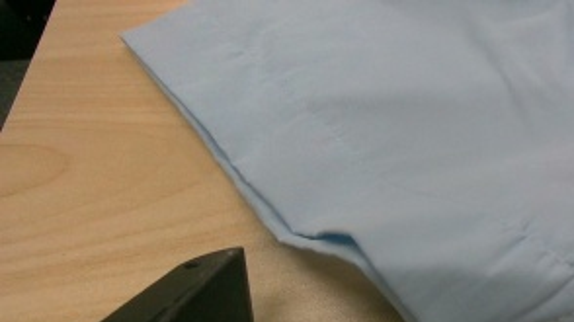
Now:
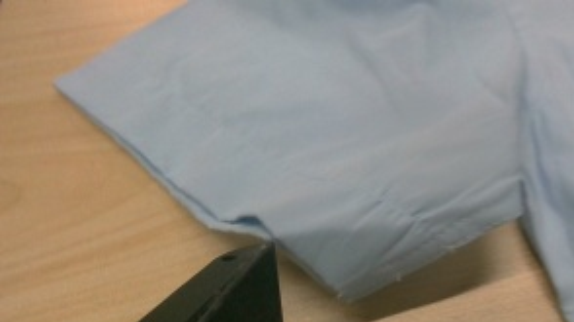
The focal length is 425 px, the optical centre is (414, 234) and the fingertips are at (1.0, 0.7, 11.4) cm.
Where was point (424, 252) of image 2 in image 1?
out of view
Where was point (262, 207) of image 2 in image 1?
[354, 223]
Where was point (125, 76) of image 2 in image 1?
[201, 37]
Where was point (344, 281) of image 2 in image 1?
out of view
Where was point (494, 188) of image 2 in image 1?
out of view
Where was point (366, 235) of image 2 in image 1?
[505, 284]
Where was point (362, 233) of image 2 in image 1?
[500, 280]
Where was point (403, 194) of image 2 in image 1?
[555, 232]
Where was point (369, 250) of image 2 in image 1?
[506, 306]
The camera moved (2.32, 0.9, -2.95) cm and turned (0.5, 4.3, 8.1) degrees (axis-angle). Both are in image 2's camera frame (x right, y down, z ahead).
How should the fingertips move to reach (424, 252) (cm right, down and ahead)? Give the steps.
Same point in image 1: out of view, so can't triangulate
Depth by eye ≈ 12.2 cm
Right of the camera = (x - centre x) × depth / focal length = (424 - 414) × 12.2 / 425 = 0.3 cm
Down from the camera = (y - centre y) × depth / focal length = (252 - 234) × 12.2 / 425 = 0.5 cm
Offset = (right, down, depth) - fingertips = (0.3, 0.5, 12.2) - (1.0, 0.7, 11.4) = (-0.7, -0.2, 0.8) cm
Would closing now pinch that exact spot? maybe
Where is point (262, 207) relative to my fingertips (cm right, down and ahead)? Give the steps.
Same point in image 1: (354, 223)
Lens distortion: small
Corrected for the turn = (354, 223) rotated by (-0.5, -4.3, -8.1) degrees = (320, 238)
Shift in x = 320 - 262 = 58 px
Pixels from centre = 320 - 414 = -94 px
Depth = (focal length × move right - pixels from centre × move ahead) / shift = (425 × 2.32 - (-94) × (-2.95)) / 58 = (986 - 277.3) / 58 = 708.7 / 58 = 12.2 cm
Right of the camera = (x - centre x) × depth / focal length = (262 - 414) × 12.2 / 425 = -4.4 cm
Down from the camera = (y - centre y) × depth / focal length = (207 - 234) × 12.2 / 425 = -0.8 cm
Offset = (right, down, depth) - fingertips = (-4.4, -0.8, 12.2) - (1.0, 0.7, 11.4) = (-5.4, -1.5, 0.8) cm
Would closing now pinch that exact spot? no
